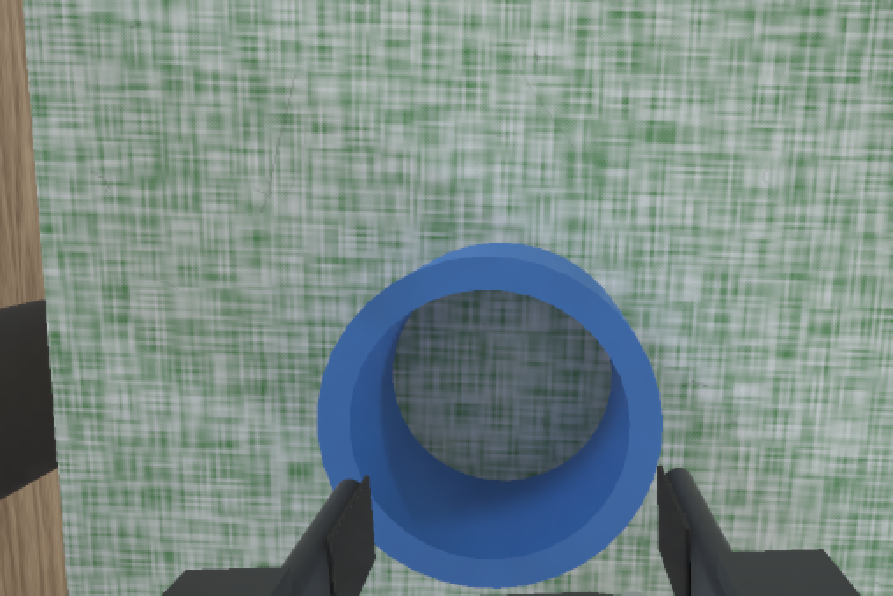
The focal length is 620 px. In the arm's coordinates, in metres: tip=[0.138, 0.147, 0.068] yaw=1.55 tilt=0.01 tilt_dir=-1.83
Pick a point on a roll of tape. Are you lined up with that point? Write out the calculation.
Roll of tape: at (463, 507)
Spot straight below the gripper: (527, 392)
Error right in the image ≈ -0.021 m
Error up in the image ≈ -0.029 m
Image right, in the arm's axes = (cos(yaw), sin(yaw)) = (cos(1.55), sin(1.55)) = (0.021, 1.000)
Image up, in the arm's axes = (-sin(yaw), cos(yaw)) = (-1.000, 0.021)
Move = error right * image right + error up * image up = -0.021 * (0.021, 1.000) + (-0.029) * (-1.000, 0.021) = (0.029, -0.022) m
New position = tip + move = (0.138, 0.147) + (0.029, -0.022) = (0.167, 0.125) m
Distance to move = sqrt(0.029^2 + (-0.022)^2) = 0.036 m
Lined up (within 0.02 m)? 0.036 >= 0.02, so no
